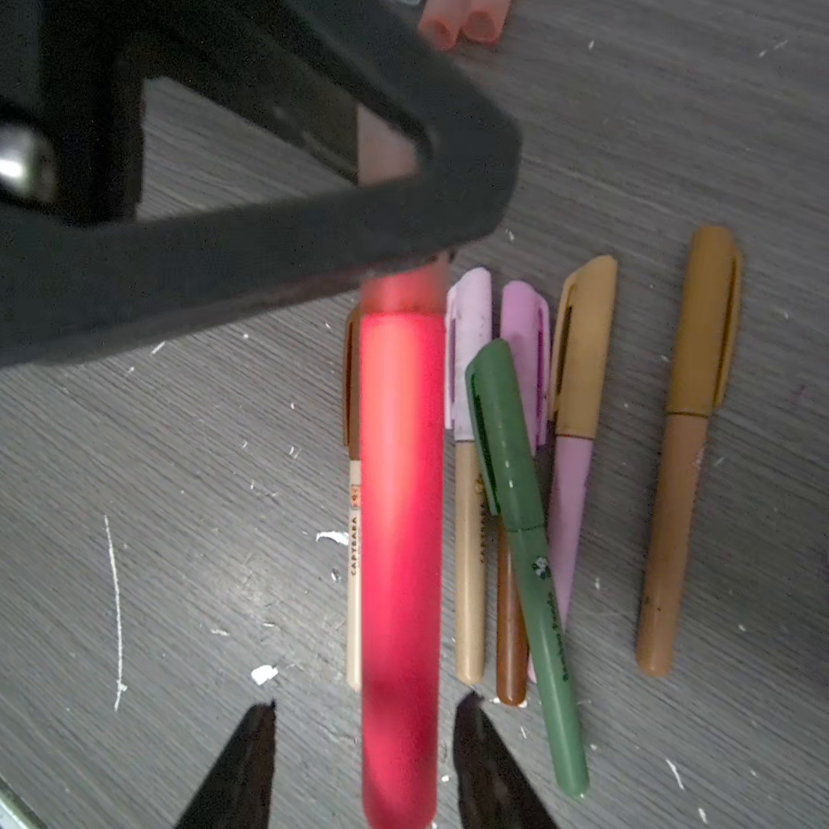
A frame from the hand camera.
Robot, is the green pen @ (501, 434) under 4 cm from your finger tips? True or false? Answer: False.
